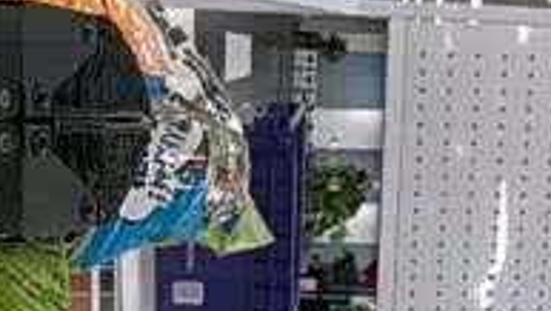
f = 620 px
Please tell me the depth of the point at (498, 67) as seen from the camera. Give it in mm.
about 539 millimeters
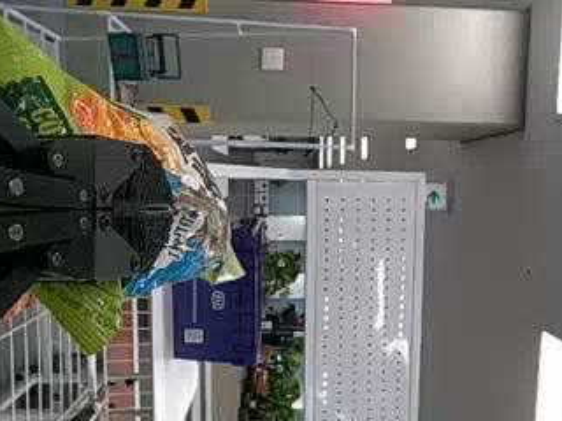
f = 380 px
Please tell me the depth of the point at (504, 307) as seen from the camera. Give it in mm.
about 2400 millimeters
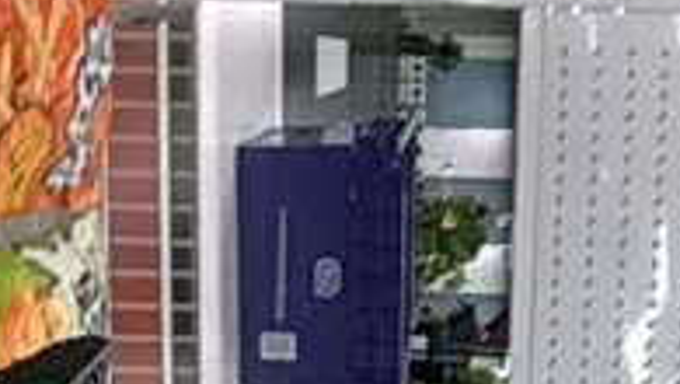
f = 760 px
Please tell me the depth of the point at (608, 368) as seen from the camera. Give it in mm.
about 591 millimeters
